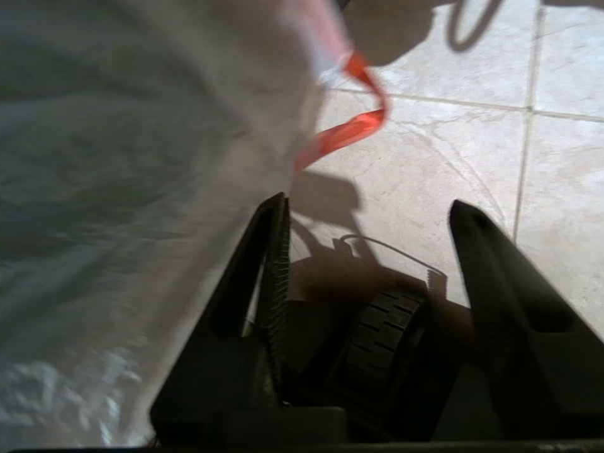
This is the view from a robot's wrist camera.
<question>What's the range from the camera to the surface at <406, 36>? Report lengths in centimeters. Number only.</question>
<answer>25.9</answer>
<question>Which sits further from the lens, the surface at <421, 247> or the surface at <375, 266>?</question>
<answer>surface at <375, 266></answer>
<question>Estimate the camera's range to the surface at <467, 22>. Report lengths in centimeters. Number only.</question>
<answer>23.2</answer>
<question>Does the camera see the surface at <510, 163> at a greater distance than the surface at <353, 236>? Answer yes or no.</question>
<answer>No.</answer>
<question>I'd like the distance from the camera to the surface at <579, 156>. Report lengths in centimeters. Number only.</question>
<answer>25.0</answer>
